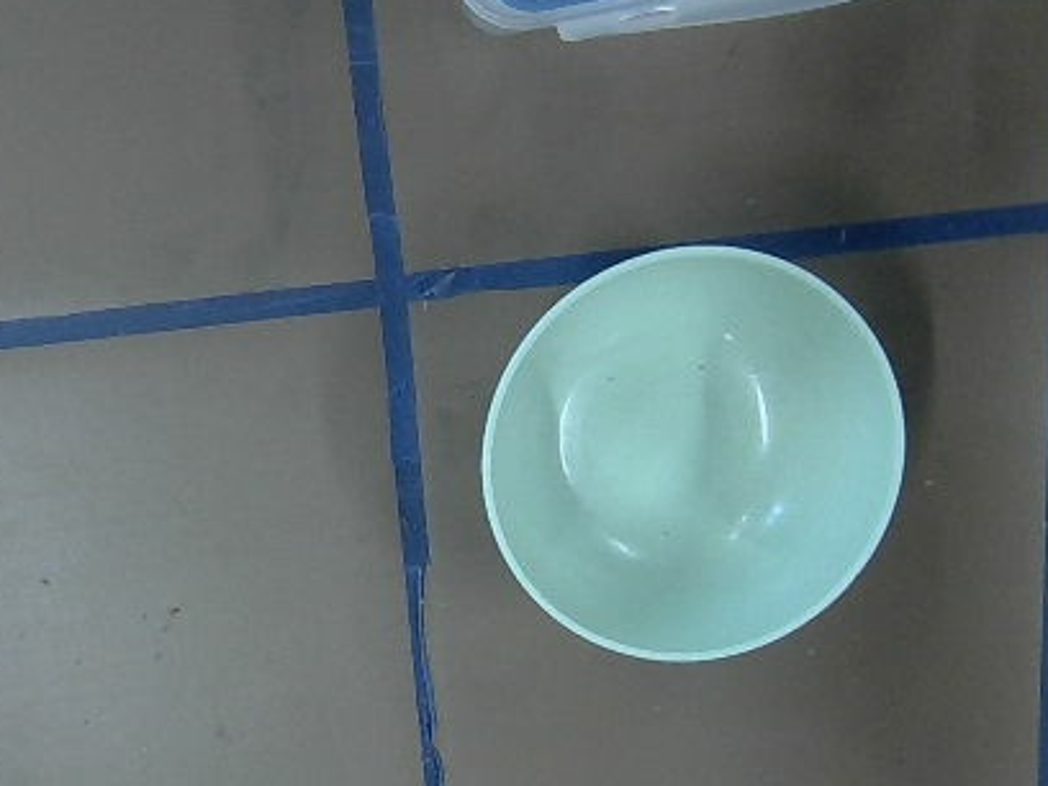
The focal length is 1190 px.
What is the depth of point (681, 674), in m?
0.463
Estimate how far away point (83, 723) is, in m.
0.468
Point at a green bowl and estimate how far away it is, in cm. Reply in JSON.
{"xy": [694, 445], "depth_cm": 43.8}
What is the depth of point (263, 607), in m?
0.457
